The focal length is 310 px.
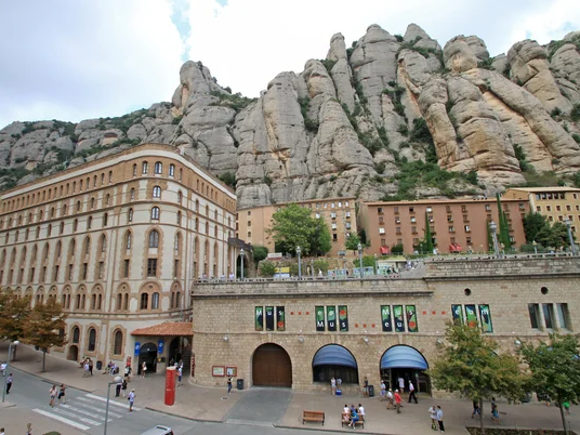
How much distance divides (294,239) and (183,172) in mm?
26917

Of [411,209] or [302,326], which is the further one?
[411,209]

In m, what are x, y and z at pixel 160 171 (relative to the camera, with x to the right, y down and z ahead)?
(-15.03, -5.34, 36.28)

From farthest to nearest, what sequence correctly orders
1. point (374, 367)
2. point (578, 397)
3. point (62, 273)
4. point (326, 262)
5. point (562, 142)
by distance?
point (562, 142), point (326, 262), point (62, 273), point (374, 367), point (578, 397)

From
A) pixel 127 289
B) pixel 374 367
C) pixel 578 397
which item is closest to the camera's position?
pixel 578 397

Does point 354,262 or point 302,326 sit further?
point 354,262

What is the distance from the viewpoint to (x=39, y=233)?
4375 cm

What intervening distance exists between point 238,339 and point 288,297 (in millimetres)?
5643

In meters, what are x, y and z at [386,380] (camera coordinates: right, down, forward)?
(7.55, 12.69, 24.03)

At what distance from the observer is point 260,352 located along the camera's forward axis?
26722mm

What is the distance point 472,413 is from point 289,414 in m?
11.9

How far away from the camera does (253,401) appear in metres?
23.1

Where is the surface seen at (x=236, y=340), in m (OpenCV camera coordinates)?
(-4.59, 10.55, 26.66)

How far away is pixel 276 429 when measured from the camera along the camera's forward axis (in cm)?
1891

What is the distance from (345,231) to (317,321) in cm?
4467

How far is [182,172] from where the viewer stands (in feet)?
127

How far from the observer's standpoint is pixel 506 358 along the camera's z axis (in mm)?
17726

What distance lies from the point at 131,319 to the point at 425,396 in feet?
92.6

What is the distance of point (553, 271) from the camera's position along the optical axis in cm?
2246

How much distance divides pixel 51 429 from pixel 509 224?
2848 inches

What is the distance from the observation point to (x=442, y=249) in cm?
6200

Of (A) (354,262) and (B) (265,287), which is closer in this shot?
(B) (265,287)

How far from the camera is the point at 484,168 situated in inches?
2895
